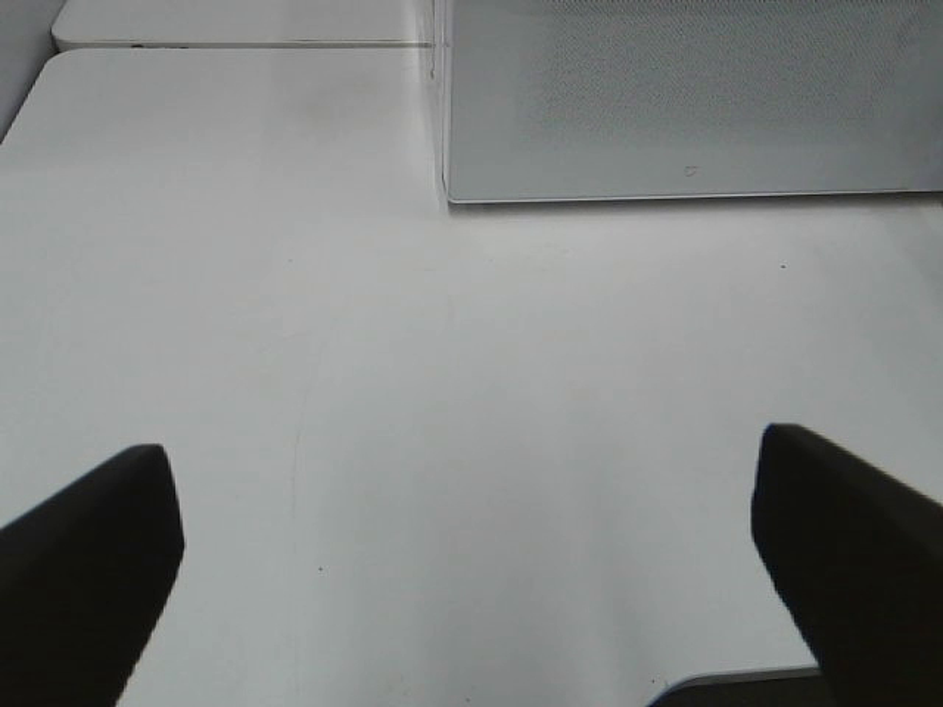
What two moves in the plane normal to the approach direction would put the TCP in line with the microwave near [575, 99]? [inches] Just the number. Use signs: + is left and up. [-3, 2]
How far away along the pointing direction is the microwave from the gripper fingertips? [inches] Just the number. 15
